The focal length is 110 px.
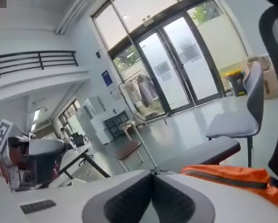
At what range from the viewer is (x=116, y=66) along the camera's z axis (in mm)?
3292

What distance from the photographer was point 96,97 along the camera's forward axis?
3591 mm

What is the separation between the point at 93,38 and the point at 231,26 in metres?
3.829

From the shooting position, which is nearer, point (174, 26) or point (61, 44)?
point (174, 26)

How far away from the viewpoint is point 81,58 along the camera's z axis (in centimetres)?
352.9

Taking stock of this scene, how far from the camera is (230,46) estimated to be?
1857 mm

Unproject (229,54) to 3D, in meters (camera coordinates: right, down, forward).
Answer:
(2.072, -1.382, 1.930)

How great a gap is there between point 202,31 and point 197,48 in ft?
1.446

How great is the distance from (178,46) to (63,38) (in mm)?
4149

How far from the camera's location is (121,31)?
285.6 cm

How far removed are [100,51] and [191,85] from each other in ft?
9.295

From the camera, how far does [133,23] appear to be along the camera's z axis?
266.9 centimetres

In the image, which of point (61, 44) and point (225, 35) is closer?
point (225, 35)

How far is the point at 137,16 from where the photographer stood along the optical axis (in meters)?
2.569

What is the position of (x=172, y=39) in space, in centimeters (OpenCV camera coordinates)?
(81.1, -184.0, 246.3)

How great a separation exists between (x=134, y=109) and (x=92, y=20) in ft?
10.844

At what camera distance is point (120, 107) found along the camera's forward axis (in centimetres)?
333.2

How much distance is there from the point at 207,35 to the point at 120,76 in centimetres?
260.5

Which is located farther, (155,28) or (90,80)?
(90,80)

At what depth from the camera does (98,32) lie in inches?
123.12

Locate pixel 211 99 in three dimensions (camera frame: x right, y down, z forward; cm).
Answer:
(184.7, -33.7, 244.2)

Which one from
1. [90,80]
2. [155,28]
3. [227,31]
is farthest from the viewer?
[90,80]

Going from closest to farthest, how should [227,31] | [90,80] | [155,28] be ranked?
[227,31] → [155,28] → [90,80]
